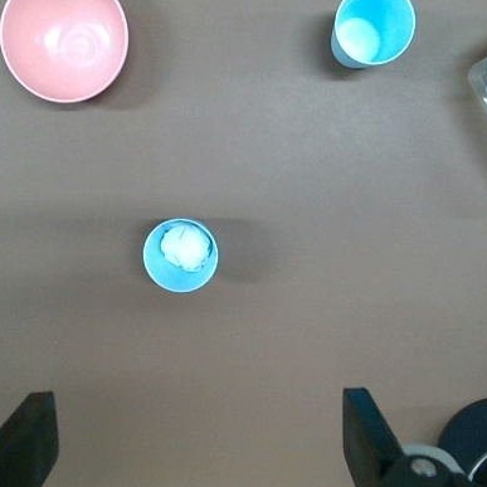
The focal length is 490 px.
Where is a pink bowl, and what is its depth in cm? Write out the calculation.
Pixel: (63, 34)
Opposite edges: (0, 35), (127, 35)
Size in the image = 127 - 0 = 127 px
True size ≈ 13.1 cm
Depth = focal length · true size / size in the image = 490 · 13.1 / 127 = 50.5 cm
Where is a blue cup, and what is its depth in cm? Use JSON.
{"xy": [374, 24], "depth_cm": 52.7}
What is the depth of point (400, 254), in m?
0.574
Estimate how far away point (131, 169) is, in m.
0.570
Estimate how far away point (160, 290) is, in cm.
58.8
